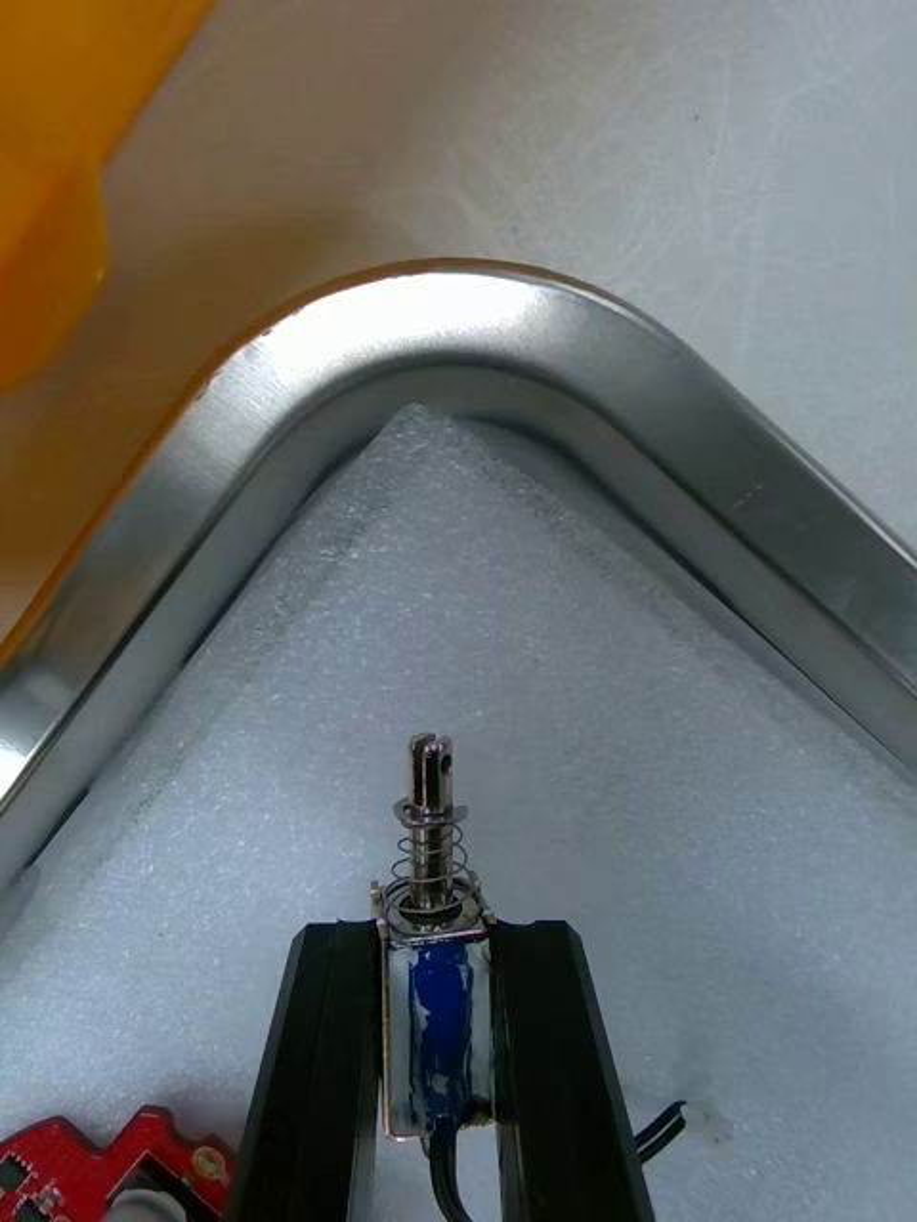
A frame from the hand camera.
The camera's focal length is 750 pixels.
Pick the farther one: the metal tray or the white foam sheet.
The white foam sheet.

